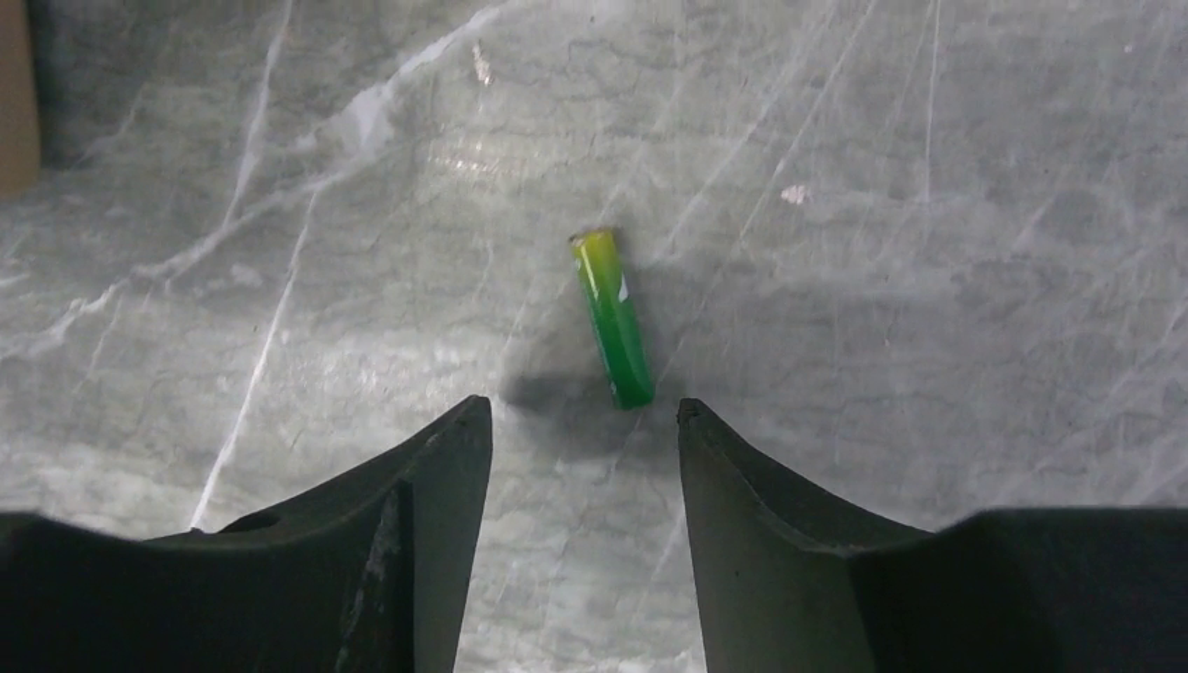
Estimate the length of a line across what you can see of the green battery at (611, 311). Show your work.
Actual size: about 4.3 cm
Opposite edges: (589, 232), (637, 405)
Apparent size = sqrt((637 - 589)^2 + (405 - 232)^2) = 180 px
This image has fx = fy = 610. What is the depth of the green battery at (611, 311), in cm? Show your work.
Distance = focal length * actual size / apparent size = 610 * 4.3 / 180 = 14.6 cm
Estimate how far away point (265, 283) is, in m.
0.161
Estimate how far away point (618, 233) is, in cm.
14.4
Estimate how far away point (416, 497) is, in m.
0.089
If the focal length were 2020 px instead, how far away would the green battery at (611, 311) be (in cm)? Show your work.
Distance = focal length * actual size / apparent size = 2020 * 4.3 / 180 = 48.3 cm
